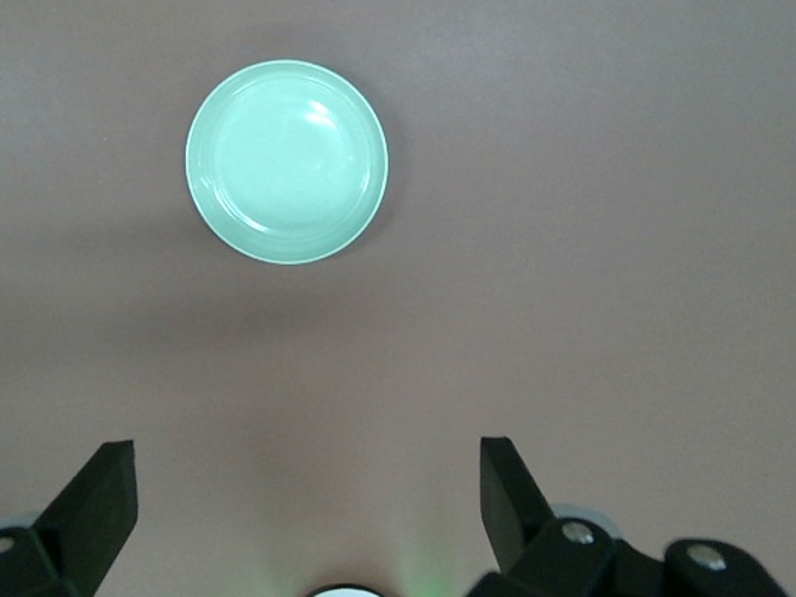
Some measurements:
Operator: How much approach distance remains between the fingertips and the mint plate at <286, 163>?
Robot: 17.3 inches
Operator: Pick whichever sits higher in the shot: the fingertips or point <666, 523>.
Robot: the fingertips
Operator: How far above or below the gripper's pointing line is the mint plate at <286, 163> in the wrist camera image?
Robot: 3.3 inches up
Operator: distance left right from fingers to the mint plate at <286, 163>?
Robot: 1.8 inches to the left
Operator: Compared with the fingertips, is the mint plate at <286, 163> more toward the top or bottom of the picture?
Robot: top
